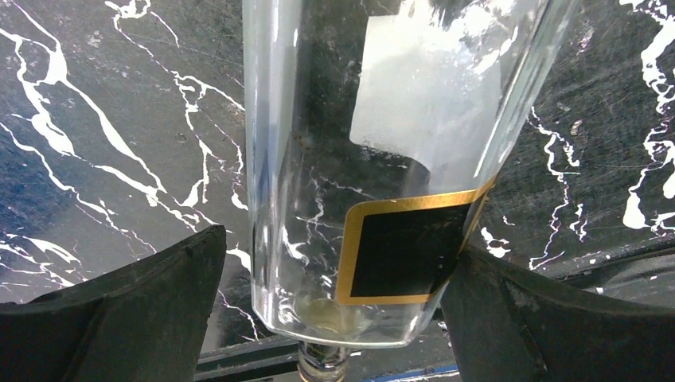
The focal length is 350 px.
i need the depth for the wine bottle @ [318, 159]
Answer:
3.4 inches
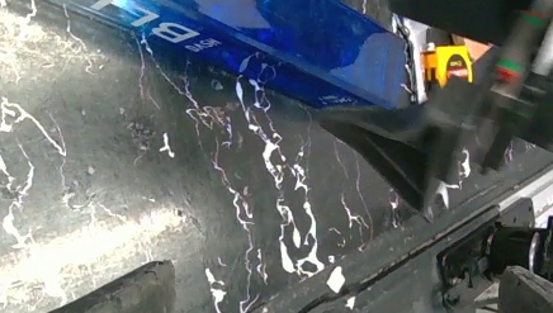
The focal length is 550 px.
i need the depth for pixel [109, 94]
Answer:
13.5 inches
